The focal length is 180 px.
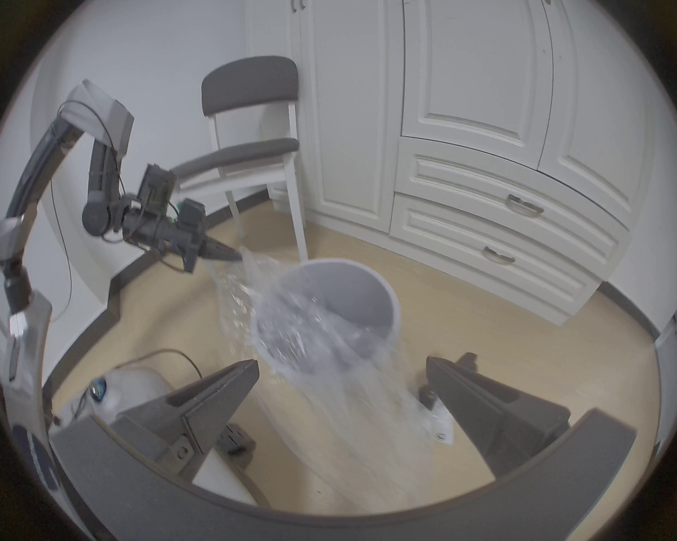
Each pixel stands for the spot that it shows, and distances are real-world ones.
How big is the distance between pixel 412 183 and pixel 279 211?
846 millimetres

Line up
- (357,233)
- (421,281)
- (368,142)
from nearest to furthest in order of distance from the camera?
1. (368,142)
2. (421,281)
3. (357,233)

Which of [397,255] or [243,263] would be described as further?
[397,255]

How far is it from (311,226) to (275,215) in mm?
301

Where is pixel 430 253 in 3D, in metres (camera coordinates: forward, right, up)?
(0.646, 0.346, 0.066)

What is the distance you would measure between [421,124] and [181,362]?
988mm

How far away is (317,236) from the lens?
0.866 metres

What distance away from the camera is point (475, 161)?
1.228 feet

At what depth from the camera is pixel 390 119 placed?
446mm

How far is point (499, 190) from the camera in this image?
14.61 inches

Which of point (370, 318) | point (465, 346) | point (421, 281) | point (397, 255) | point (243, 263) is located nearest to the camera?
point (243, 263)

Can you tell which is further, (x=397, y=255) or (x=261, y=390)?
(x=397, y=255)

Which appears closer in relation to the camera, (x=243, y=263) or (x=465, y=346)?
(x=243, y=263)

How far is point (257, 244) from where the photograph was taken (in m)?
0.832

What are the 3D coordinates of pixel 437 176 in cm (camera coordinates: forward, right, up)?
(46.7, 29.3, 27.9)

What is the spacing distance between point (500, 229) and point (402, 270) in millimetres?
365

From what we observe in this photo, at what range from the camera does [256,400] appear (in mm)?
353

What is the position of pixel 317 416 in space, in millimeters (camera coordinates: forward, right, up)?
(333, -45, -315)

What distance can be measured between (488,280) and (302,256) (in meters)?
0.662

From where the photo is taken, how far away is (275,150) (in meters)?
0.360

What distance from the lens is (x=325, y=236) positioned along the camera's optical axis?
864 mm

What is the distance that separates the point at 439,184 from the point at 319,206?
1.810 ft

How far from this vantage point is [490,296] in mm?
554
